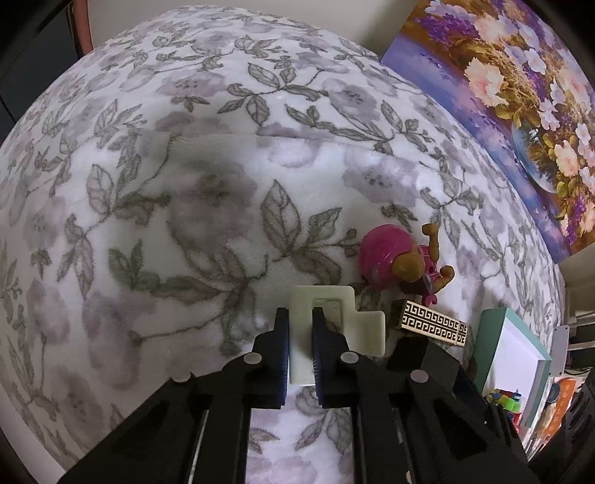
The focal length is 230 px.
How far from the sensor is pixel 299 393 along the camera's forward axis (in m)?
0.123

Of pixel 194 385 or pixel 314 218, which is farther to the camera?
pixel 314 218

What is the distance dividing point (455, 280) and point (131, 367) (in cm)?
26.0

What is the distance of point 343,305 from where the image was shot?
0.109 m

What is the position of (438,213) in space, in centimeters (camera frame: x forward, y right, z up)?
(18.2, 13.2, 3.9)

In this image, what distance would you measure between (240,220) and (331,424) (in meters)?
0.148

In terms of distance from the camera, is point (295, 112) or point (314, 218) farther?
point (295, 112)

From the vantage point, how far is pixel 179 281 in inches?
4.85

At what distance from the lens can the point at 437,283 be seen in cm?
13.8

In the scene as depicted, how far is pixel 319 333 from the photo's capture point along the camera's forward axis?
0.092 meters

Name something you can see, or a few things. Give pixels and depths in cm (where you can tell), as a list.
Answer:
- cream clip (335,328)
- blanket (167,186): 13.3 cm

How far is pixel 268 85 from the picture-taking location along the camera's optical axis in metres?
0.178

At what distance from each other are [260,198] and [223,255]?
0.045m

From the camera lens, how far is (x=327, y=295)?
110 millimetres

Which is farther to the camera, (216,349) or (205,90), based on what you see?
(205,90)

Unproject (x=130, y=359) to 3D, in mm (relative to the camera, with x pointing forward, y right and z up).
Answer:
(104, -103, -65)

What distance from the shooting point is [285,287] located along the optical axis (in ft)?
0.450

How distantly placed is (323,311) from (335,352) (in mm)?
33
